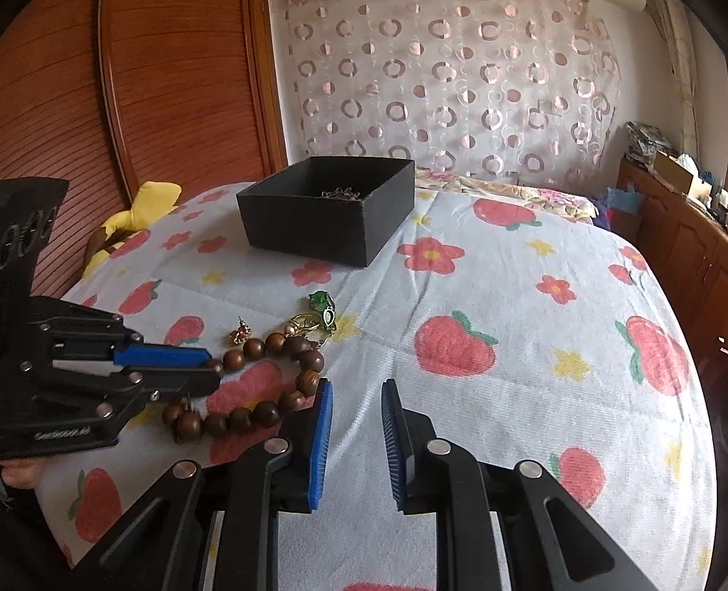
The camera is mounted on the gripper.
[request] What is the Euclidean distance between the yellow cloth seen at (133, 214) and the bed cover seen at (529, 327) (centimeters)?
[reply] 80.9 centimeters or so.
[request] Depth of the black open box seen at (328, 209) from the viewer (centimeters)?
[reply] It's roughly 21.2 centimeters from the lens.
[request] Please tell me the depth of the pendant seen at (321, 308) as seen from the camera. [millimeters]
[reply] Estimated at 189 millimeters.
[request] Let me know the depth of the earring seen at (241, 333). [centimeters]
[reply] Somewhere near 18.1 centimeters.
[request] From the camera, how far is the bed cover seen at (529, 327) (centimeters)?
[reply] Somewhere near 17.4 centimeters.
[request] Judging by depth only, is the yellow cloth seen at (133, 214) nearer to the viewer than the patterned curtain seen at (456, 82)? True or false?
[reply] true
